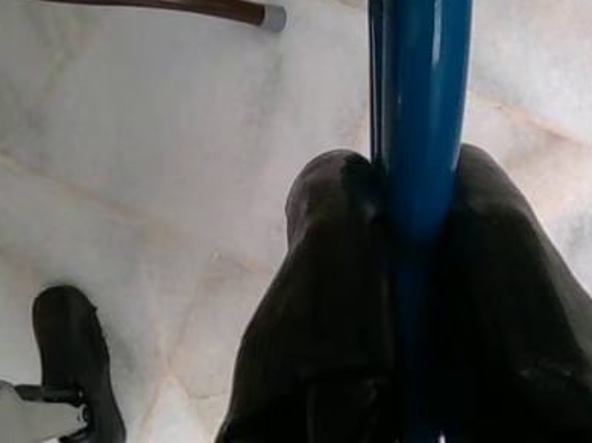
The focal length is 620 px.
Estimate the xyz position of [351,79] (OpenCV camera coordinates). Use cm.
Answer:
(5.9, -14.9, 64.4)

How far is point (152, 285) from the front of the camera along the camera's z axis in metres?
0.664

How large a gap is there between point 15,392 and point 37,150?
286 millimetres

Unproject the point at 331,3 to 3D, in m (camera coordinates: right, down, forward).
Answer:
(0.039, -0.230, 0.651)

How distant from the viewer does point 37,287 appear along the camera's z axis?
0.681m

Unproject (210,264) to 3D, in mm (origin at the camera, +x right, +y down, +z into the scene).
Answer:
(-90, 45, 656)

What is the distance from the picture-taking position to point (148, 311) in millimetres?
663

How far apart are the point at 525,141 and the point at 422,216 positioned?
0.602 m

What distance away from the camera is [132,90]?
0.675m

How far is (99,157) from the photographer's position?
2.220 ft

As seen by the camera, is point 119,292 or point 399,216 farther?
point 119,292

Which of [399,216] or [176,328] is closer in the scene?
[399,216]

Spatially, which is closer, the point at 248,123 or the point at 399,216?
the point at 399,216

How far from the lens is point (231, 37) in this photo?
66.2 cm

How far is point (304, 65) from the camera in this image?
65.1cm

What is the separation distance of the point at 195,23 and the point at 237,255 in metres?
0.253

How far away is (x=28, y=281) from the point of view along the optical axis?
683mm

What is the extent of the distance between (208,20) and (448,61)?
2.110 feet

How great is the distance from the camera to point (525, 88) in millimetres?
626

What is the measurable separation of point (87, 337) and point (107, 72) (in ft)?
0.932

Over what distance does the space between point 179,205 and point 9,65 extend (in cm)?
24.7
